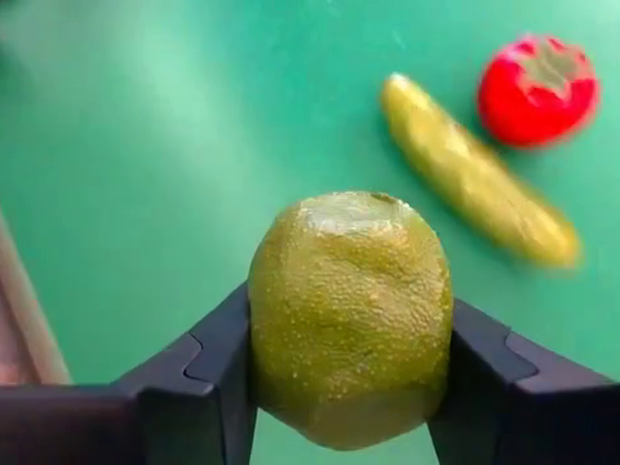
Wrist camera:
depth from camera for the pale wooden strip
0.33 m from the camera.
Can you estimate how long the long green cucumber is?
Around 0.17 m long.
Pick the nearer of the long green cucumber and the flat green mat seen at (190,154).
Looks like the long green cucumber.
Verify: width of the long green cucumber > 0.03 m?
Yes.
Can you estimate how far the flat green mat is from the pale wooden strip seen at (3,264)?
Straight line: 0.17 m.
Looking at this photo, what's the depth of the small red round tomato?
Approximately 0.25 m.
